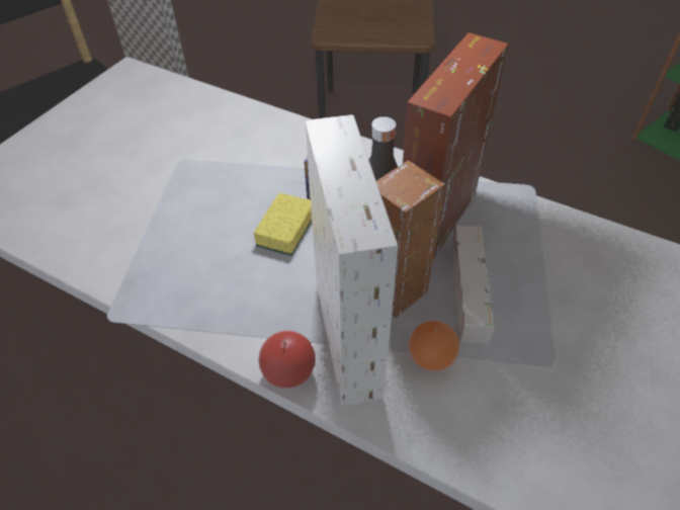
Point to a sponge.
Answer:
[283,224]

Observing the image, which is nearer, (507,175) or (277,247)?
(277,247)

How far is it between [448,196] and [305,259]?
24.2cm

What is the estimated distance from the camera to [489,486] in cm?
70.3

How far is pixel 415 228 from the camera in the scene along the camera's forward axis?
2.413ft

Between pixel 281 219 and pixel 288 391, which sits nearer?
pixel 288 391

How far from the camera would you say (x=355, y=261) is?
0.554 metres

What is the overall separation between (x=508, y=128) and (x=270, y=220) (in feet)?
6.014

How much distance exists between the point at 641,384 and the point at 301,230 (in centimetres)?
52.7

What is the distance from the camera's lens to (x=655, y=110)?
101.48 inches

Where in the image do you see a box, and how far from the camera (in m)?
(412, 229), 0.731 m

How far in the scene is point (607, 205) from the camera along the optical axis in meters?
2.206

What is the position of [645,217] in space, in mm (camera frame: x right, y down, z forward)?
(1105, -137, 2167)

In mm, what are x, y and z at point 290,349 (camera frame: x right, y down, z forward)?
(-62, 119, 749)

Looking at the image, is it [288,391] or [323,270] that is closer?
[323,270]

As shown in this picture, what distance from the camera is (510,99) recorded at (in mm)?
2644

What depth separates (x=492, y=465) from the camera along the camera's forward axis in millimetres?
719

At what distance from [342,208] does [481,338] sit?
345mm

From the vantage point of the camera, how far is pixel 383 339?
66.6 centimetres
